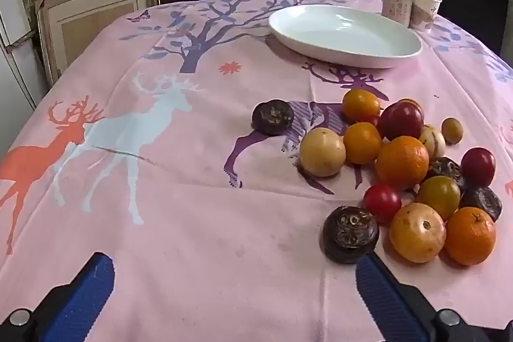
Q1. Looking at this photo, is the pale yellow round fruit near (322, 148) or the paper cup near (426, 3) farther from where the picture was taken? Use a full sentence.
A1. Between the pale yellow round fruit near (322, 148) and the paper cup near (426, 3), the more distant from the lens is the paper cup.

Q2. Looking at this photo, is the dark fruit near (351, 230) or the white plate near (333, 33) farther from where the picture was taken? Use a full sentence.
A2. Between the dark fruit near (351, 230) and the white plate near (333, 33), the more distant from the lens is the white plate.

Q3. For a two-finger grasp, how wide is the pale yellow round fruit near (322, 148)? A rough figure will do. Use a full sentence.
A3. A gripper closing on the pale yellow round fruit near (322, 148) needs an opening of about 39 mm.

